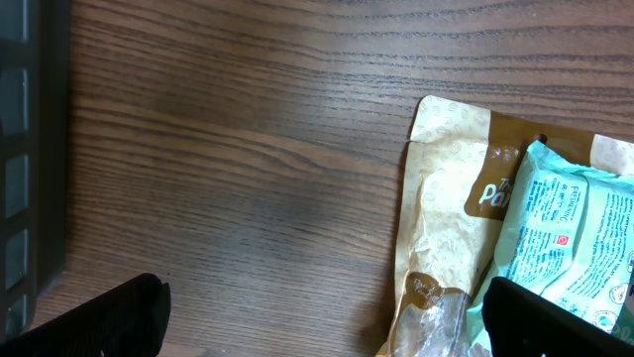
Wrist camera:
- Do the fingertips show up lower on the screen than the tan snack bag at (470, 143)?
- Yes.
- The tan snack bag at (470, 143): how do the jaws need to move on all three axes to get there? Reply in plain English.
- Roughly 3.5 inches right, 0.3 inches up and 4.2 inches forward.
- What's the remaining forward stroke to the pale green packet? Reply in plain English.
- About 2.8 inches.
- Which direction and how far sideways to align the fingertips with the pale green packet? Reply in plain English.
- From here, 5.4 inches right.
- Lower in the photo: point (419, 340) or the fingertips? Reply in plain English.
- Point (419, 340) is lower in the photo.
